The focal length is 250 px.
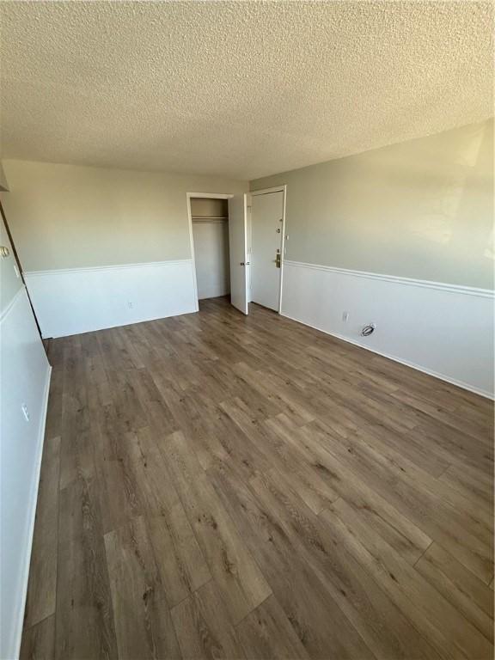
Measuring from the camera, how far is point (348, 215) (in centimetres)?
309

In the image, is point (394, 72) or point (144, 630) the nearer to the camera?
point (144, 630)

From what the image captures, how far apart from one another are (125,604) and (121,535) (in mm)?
290

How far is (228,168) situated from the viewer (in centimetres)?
362

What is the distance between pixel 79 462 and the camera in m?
1.71

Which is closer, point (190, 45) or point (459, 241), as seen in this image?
point (190, 45)

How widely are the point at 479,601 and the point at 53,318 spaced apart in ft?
15.3

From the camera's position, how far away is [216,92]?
5.02 ft

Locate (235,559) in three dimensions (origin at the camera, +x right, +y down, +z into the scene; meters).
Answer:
(-0.06, 1.10, 1.20)

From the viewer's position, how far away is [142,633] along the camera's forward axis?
0.98m

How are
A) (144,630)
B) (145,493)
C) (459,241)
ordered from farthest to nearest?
(459,241) → (145,493) → (144,630)

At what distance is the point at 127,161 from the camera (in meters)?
3.11

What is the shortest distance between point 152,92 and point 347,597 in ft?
9.20

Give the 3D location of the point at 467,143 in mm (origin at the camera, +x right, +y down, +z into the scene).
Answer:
(1834, -1555, 2092)

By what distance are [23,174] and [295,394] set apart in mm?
4023

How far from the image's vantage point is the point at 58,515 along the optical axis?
1.40 meters

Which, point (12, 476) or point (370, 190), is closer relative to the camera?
point (12, 476)

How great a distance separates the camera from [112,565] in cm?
118

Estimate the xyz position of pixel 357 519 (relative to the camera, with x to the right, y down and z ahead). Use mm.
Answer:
(594, 1028, 1363)

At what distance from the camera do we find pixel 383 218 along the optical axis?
2760 mm

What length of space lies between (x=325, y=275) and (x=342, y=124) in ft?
5.87

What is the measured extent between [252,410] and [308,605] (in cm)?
123

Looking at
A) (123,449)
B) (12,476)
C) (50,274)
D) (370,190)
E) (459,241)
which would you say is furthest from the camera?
(50,274)
